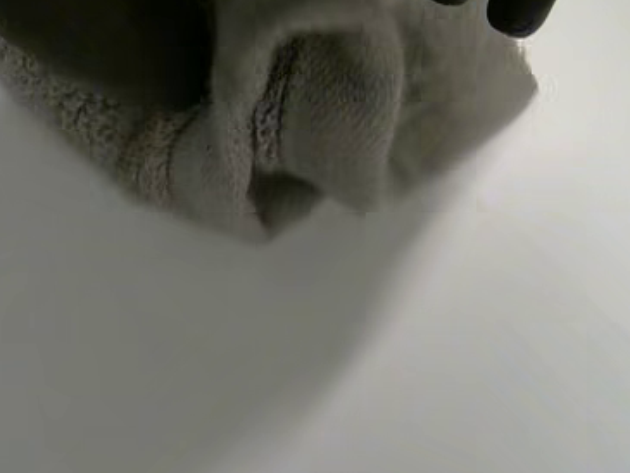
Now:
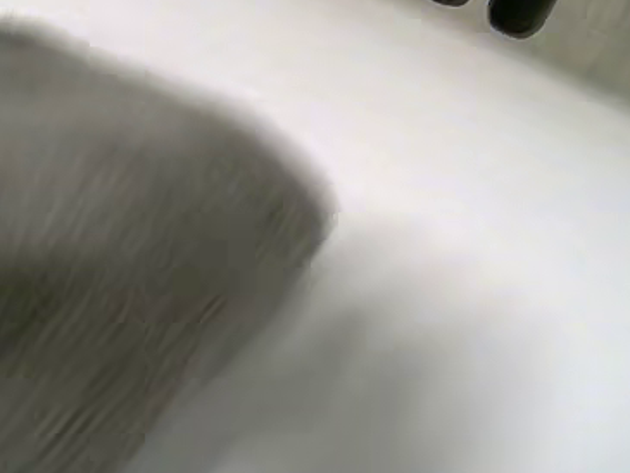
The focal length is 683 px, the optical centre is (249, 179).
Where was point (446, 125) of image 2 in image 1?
out of view
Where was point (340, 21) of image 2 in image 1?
out of view
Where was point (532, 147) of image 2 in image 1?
out of view
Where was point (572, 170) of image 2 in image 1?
out of view
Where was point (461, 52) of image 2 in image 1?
out of view
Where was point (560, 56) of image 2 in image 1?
out of view
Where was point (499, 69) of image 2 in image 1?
out of view
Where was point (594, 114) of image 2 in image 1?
out of view
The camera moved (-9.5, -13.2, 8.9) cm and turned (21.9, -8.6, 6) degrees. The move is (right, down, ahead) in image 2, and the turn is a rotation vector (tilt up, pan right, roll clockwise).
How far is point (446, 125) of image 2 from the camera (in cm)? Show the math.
In image 1: out of view, so can't triangulate
Depth by eye ≈ 51.1 cm
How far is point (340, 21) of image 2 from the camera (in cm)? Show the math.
In image 1: out of view, so can't triangulate
Depth by eye ≈ 65.8 cm
